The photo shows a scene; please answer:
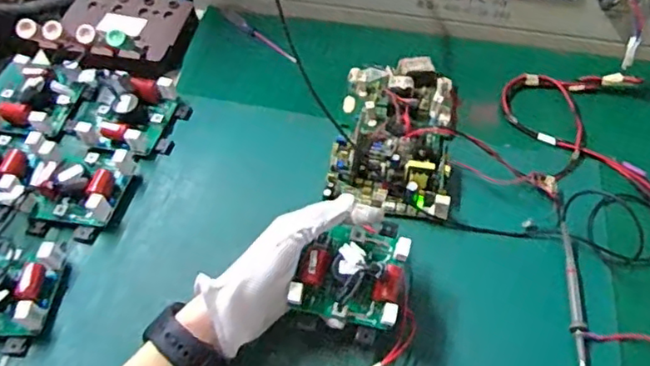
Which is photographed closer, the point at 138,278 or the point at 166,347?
the point at 166,347

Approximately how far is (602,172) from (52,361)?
543mm

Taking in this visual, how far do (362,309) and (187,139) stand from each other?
0.933 feet

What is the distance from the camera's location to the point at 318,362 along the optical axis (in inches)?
19.35

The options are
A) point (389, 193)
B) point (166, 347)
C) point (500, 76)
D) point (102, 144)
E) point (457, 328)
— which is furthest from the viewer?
point (500, 76)

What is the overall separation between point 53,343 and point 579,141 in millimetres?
542

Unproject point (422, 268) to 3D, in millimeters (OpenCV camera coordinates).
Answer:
(90, 77, 528)

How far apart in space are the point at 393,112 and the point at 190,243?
0.244 meters

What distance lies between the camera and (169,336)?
0.441 meters

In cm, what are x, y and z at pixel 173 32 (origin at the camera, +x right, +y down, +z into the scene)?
(-18.0, -18.2, 70.8)

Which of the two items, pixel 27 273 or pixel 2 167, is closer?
pixel 27 273

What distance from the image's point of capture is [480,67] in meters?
0.720

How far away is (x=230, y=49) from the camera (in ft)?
2.299

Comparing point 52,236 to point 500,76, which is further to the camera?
point 500,76

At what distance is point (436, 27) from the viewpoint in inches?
27.81

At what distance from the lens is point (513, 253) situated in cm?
53.5

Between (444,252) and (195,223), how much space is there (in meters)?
0.240

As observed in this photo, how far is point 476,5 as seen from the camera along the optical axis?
0.678 meters

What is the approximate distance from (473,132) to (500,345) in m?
0.325

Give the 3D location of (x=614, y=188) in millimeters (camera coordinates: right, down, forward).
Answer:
(304, 6, 576)

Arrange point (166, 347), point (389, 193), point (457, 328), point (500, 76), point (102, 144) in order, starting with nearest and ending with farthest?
1. point (166, 347)
2. point (457, 328)
3. point (389, 193)
4. point (102, 144)
5. point (500, 76)

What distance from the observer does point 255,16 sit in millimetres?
723

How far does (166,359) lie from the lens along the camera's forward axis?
439mm
